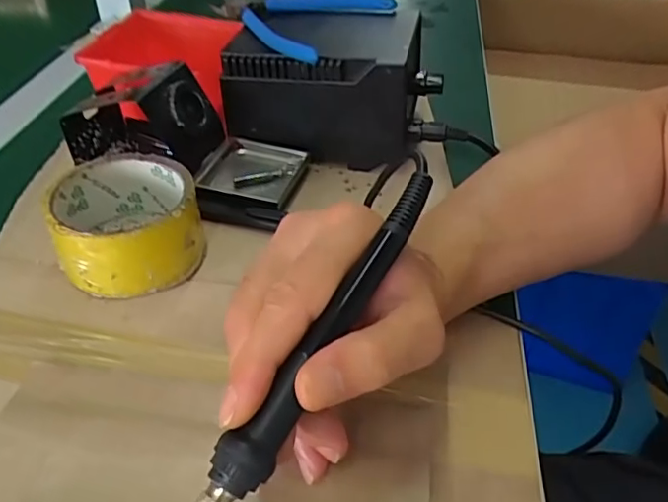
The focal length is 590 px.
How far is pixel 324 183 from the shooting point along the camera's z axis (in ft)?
1.49

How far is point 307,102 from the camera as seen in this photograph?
16.96 inches

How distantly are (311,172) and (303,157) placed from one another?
0.02 m

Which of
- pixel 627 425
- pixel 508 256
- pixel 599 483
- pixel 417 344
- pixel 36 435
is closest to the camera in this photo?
pixel 417 344

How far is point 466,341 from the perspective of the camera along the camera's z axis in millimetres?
332

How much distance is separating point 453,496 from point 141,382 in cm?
16.3

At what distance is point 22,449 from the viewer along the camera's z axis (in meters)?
0.27

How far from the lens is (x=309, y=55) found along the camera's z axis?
15.87 inches

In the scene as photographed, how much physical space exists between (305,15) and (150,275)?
0.898 feet

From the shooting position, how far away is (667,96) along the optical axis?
373mm

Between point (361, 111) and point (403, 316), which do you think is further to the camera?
point (361, 111)

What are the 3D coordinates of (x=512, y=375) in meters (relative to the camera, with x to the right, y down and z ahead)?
(0.096, 0.067, 0.316)

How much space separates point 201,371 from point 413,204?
149mm

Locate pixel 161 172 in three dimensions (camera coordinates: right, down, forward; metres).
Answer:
(-0.112, -0.051, 0.383)

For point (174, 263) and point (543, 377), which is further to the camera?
point (543, 377)

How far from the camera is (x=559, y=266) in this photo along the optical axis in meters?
0.36

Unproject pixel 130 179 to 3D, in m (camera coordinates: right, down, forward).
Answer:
(-0.134, -0.047, 0.391)

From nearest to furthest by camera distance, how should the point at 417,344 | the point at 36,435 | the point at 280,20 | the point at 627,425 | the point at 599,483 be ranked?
the point at 417,344 → the point at 36,435 → the point at 599,483 → the point at 280,20 → the point at 627,425

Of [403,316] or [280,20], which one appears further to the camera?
[280,20]

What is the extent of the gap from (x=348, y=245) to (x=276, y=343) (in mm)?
48

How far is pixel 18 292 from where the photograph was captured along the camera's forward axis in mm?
351

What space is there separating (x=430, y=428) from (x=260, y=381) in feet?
0.38

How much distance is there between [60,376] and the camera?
12.02 inches
